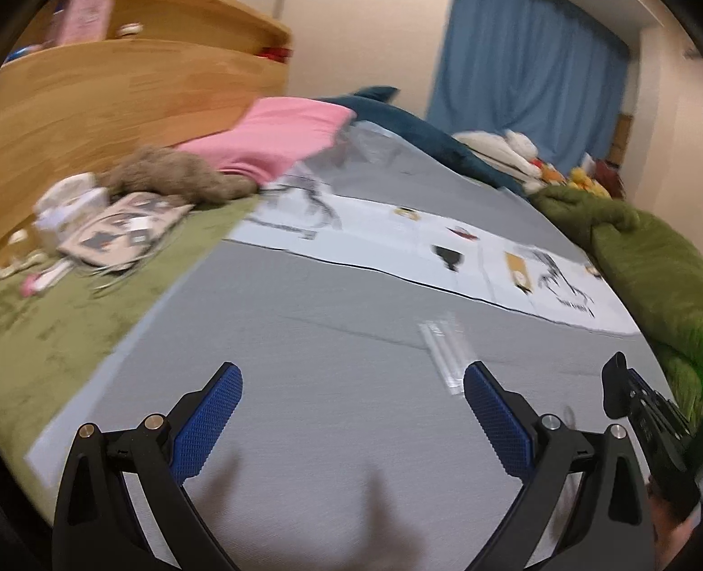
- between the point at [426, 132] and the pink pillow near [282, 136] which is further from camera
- The point at [426, 132]
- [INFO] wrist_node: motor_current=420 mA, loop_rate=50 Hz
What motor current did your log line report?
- 420 mA
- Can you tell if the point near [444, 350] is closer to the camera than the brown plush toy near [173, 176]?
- Yep
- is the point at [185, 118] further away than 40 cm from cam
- Yep
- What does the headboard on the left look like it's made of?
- Light-coloured wood
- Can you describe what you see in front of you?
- A bed is covered with a grey sheet and a printed white strip, with pillows, plush toys and green bedding around it, a blue curtain behind, and gripper fingers in the foreground.
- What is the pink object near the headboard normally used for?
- Resting your head on
